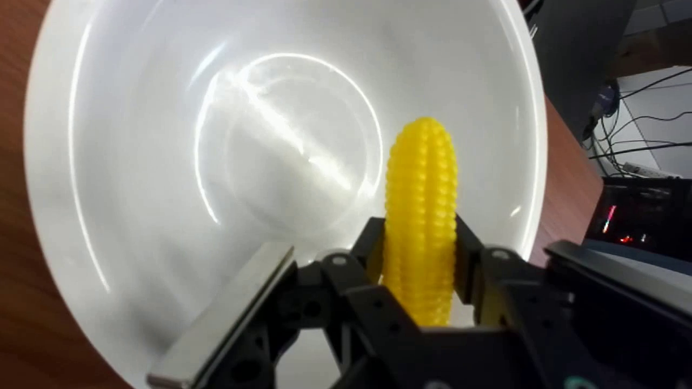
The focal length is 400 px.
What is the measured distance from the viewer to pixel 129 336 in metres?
0.10

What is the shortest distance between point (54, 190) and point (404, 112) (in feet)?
0.55

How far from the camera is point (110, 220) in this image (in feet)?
0.36

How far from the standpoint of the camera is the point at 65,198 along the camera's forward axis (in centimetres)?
9.3

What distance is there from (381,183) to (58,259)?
0.16 m

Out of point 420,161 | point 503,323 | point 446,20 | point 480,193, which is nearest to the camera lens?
point 503,323

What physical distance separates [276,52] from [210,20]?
0.04m

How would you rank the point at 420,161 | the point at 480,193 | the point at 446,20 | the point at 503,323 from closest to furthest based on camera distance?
the point at 503,323
the point at 420,161
the point at 446,20
the point at 480,193

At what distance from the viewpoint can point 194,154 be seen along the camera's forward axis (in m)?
0.17

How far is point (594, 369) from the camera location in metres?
0.07

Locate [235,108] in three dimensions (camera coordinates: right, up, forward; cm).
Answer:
(-5.0, 3.9, 17.9)

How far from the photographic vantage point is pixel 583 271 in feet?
0.38

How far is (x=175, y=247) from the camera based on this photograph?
151mm

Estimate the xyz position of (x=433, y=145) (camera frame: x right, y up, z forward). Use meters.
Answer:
(0.033, 0.019, 0.151)

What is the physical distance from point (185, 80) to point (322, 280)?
0.10m

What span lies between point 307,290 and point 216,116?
95mm

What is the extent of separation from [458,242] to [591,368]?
0.256 ft

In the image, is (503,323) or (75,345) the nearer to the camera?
(503,323)

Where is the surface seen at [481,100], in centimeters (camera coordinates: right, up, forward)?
(6.8, 4.8, 19.8)

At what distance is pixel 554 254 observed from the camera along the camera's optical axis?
5.03 inches

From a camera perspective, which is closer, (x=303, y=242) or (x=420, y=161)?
(x=420, y=161)

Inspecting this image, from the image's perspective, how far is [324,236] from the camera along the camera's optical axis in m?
0.21
